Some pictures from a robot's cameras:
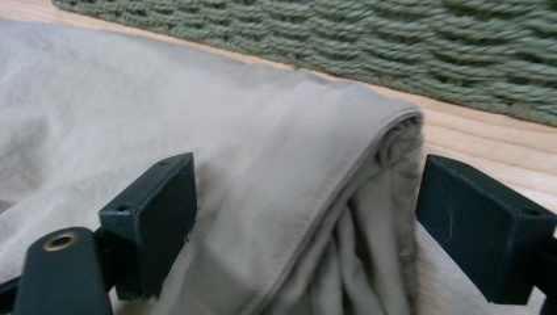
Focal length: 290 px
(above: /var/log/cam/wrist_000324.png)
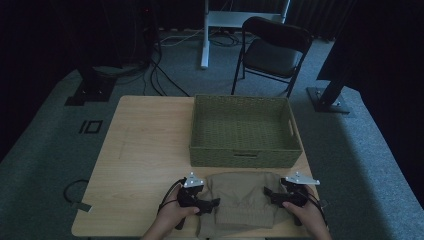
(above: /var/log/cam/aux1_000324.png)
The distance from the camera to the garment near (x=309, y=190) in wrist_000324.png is eight centimetres.
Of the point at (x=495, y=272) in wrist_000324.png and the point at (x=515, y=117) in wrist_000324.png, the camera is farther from the point at (x=515, y=117) in wrist_000324.png.
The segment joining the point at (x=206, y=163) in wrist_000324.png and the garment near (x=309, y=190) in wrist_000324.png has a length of five centimetres.
